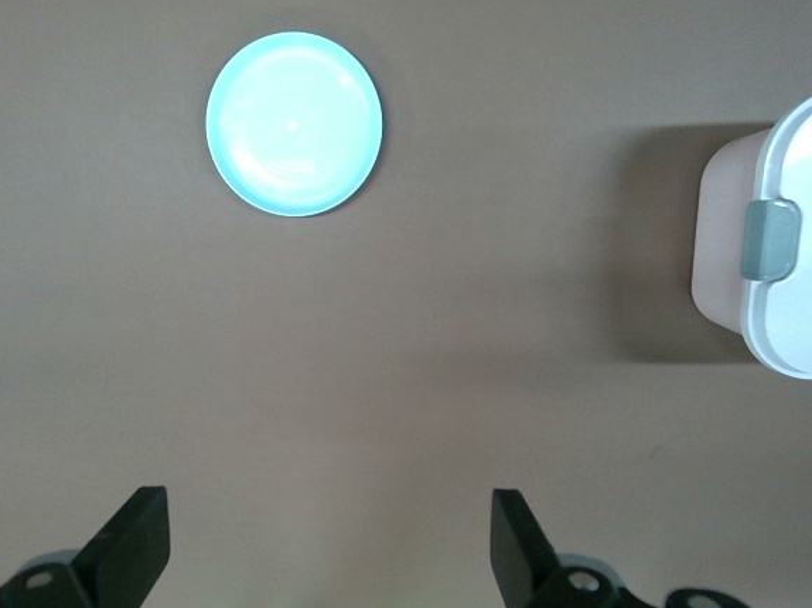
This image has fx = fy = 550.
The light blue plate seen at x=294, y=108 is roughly 18.4 centimeters across.
